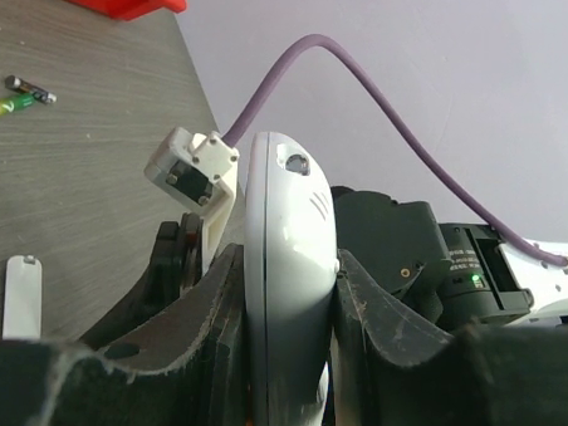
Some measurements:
How far away from the viewer does the spot at pixel 319,218 sit?
a: 0.038m b: 0.023m c: 0.062m d: 0.102m
d
How far away from the viewer does the spot at pixel 21,130 sit?
a: 0.369m b: 0.223m
a
How far away from the viewer does the spot at pixel 230,415 sit?
a: 0.181m b: 0.092m c: 0.358m
b
How far away from the viewer does the spot at pixel 69,148 sit?
a: 0.415m b: 0.164m c: 0.261m
a
How far away from the viewer does the spot at pixel 300,328 sit?
a: 0.059m b: 0.102m c: 0.034m
b
How far away from the viewer does the spot at pixel 468,55 sit?
a: 0.747m b: 1.398m
a
How far off is the spot at pixel 351,233 from whoever took this picture?
a: 0.504m b: 0.238m c: 1.066m
b
